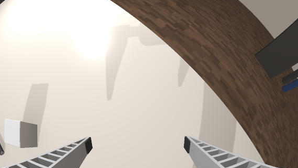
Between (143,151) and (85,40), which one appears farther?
(85,40)

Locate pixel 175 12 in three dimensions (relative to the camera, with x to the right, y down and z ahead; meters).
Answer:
(0.318, -0.843, 1.295)

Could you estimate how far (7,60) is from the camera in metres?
0.167

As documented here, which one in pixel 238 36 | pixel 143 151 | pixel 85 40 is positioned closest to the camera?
pixel 143 151

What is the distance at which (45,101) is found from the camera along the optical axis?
6.55 inches

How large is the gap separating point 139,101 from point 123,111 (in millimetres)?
31

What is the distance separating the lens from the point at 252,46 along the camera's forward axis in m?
1.486

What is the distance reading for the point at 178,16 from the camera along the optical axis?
50.10 inches

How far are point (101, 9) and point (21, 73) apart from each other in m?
0.249

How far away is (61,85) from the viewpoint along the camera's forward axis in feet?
0.603

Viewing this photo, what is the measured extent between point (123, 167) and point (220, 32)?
67.14 inches

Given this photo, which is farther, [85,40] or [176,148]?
[85,40]

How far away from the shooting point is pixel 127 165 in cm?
16.0

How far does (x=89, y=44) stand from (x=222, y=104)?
0.980 feet

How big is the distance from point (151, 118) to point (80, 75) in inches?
5.58

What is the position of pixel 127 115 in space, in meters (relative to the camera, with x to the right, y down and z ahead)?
(-0.034, 0.048, 0.189)

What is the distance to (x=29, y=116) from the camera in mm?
147

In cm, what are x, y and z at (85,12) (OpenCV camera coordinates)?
(-16.1, -18.6, 26.0)

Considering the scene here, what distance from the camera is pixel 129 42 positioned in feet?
0.800

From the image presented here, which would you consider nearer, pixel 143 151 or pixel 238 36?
pixel 143 151

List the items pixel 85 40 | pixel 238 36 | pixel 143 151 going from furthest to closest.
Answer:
1. pixel 238 36
2. pixel 85 40
3. pixel 143 151

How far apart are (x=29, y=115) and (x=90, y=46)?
18.1 cm

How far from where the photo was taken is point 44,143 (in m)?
0.140
